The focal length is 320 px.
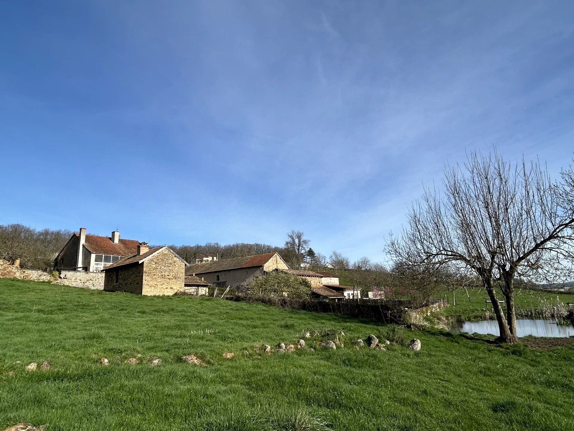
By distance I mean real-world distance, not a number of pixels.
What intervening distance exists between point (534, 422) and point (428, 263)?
33.7 ft

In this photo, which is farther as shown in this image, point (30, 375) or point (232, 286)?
point (232, 286)

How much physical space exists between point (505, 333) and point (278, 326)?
34.1 ft

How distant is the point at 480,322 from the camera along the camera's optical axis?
2789cm

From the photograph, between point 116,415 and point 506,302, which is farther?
point 506,302

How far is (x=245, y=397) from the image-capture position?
5.83m

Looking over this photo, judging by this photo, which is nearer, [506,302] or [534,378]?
[534,378]

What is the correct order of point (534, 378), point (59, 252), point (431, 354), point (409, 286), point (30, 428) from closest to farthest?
point (30, 428), point (534, 378), point (431, 354), point (409, 286), point (59, 252)

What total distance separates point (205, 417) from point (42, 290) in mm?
26255

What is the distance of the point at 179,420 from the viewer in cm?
463

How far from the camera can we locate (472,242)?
47.9 feet

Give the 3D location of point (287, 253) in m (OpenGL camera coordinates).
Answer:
(0.11, -9.02, -76.81)

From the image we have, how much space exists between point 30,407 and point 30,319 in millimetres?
11769

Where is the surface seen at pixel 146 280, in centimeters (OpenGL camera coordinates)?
(-1259, -586, -2864)

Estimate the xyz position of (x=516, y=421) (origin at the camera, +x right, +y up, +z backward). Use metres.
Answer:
(4.05, -3.63, -5.64)

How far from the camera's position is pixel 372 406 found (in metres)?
5.77

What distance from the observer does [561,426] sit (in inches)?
214

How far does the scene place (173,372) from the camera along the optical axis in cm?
689

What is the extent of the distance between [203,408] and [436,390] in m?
5.11

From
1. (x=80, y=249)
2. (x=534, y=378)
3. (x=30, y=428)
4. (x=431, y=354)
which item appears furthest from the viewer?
(x=80, y=249)

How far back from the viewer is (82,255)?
40.3m

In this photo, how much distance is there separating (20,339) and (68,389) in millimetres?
6163

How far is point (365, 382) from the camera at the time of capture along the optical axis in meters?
7.21
